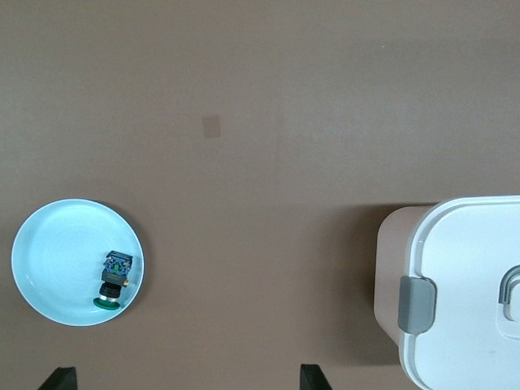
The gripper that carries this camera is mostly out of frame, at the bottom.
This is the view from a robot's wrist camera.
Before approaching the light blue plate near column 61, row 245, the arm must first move two hundred eleven millimetres left and six millimetres up.
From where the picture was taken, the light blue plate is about five hundred forty millimetres away.
